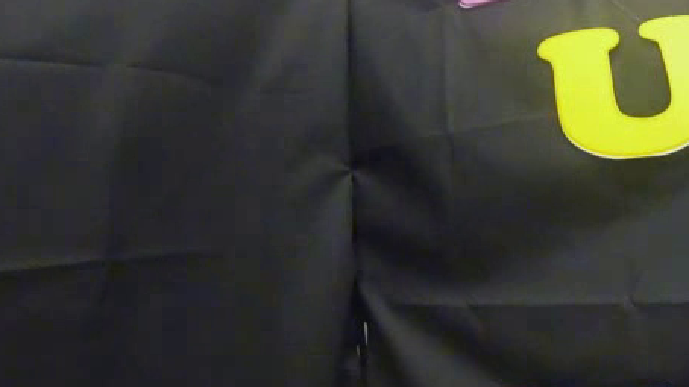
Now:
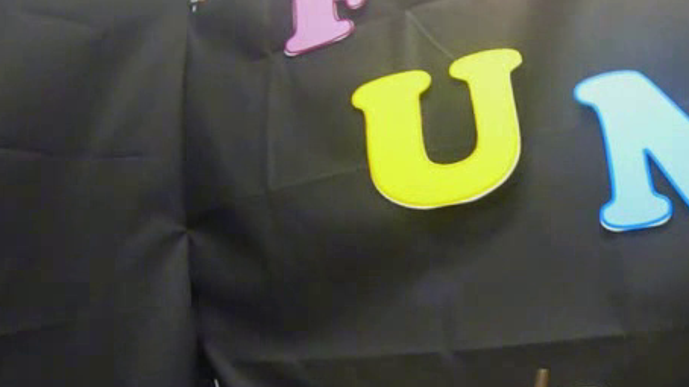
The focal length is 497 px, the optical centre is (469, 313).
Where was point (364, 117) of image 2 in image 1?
[552, 68]
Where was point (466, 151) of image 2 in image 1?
[660, 106]
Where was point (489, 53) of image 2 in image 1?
[677, 18]
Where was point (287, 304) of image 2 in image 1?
[460, 249]
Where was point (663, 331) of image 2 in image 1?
out of view
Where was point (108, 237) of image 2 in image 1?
[271, 169]
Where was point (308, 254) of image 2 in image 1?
[489, 199]
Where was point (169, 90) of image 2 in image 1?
[333, 33]
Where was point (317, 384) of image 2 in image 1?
[486, 330]
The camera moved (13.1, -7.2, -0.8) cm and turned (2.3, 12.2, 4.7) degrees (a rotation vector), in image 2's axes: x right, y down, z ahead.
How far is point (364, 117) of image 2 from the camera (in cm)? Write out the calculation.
In image 1: (552, 68)
Lens distortion: too large to triangulate
Estimated depth: about 83.5 cm
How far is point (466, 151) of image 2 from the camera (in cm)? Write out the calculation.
In image 1: (660, 106)
Lens distortion: too large to triangulate
Estimated depth: about 79.1 cm
